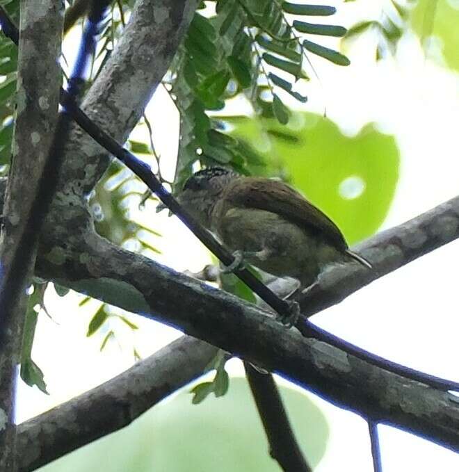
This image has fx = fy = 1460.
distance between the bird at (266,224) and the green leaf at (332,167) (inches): 5.0
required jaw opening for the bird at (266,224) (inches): 1.7
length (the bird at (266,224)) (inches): 3.3
